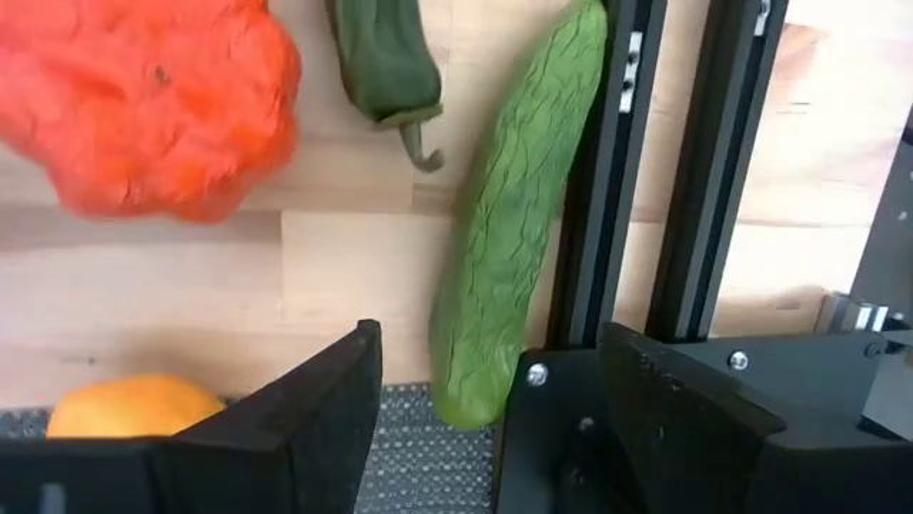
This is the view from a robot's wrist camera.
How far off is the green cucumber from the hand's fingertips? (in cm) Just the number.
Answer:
6.9
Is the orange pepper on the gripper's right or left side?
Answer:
left
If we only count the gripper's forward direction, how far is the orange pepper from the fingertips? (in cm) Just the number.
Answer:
1.9
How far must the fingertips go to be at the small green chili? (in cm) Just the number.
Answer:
9.1
